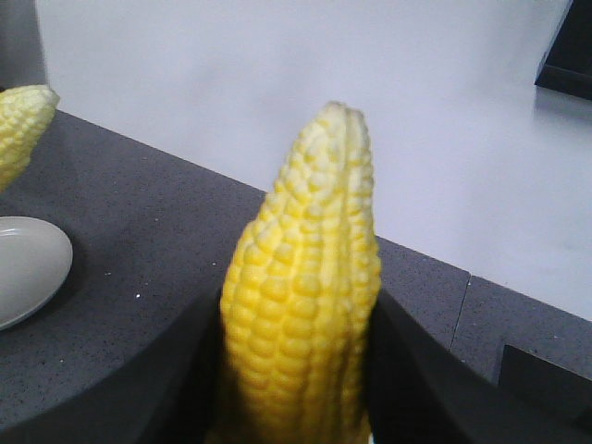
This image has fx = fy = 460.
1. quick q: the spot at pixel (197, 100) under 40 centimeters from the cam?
No.
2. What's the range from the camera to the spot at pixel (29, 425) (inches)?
~2.5 inches.
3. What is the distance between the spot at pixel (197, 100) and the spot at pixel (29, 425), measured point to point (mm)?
~728 millimeters.
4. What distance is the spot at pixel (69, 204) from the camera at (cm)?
~71.6 centimeters.
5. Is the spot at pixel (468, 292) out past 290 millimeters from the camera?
Yes.
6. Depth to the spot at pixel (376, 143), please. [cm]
~64.0 centimeters.
